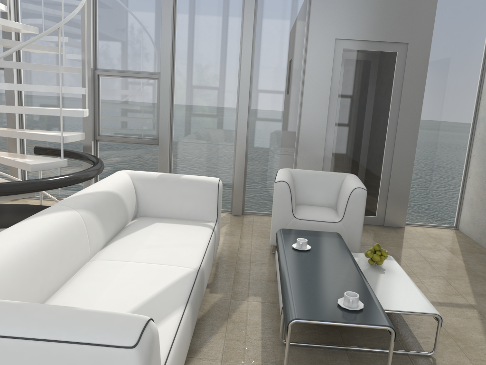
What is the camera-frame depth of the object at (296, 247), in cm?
298.3
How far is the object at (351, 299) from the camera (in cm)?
217.2
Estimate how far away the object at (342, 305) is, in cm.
218.2
